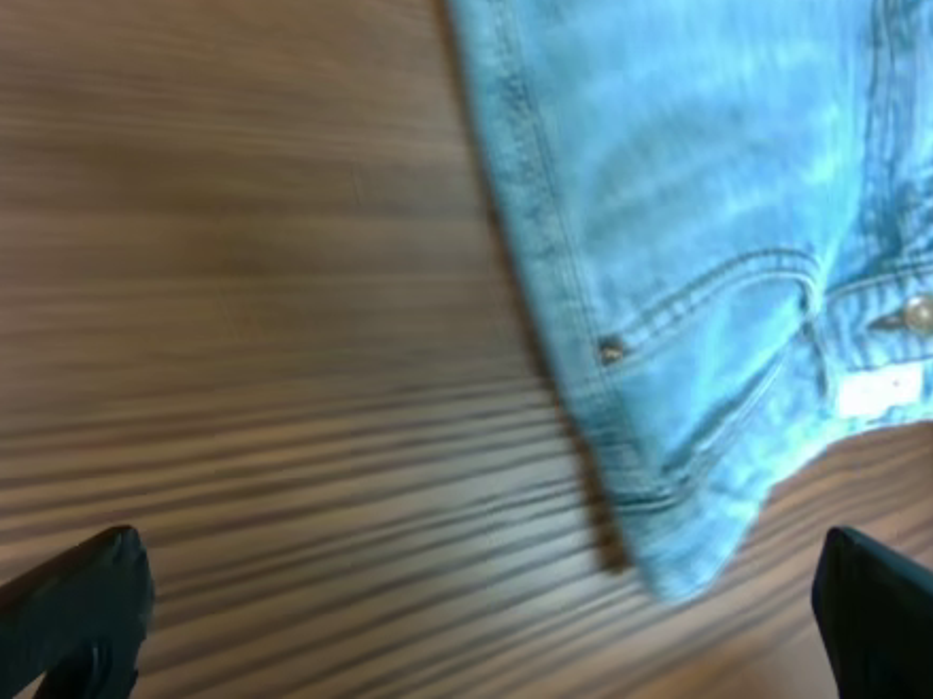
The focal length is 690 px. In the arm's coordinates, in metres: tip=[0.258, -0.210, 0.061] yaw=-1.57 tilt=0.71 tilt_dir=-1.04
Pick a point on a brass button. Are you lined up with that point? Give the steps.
Brass button: pixel (923, 313)
Where the gripper would land, going straight down: (282, 431)
Gap right in the image ≈ 0.264 m
Gap up in the image ≈ 0.014 m
Image right, in the arm's axes = (cos(yaw), sin(yaw)) = (cos(-1.57), sin(-1.57)) = (0.001, -1.000)
Image up, in the arm's axes = (-sin(yaw), cos(yaw)) = (1.000, 0.001)
Move = gap right * image right + gap up * image up = 0.264 * (0.001, -1.000) + 0.014 * (1.000, 0.001) = (0.014, -0.264) m
Target = tip + move = (0.258, -0.210) + (0.014, -0.264) = (0.272, -0.474) m
Distance to move = sqrt(0.014^2 + (-0.264)^2) = 0.264 m
Lined up (within 0.02 m)? 0.264 >= 0.02, so no
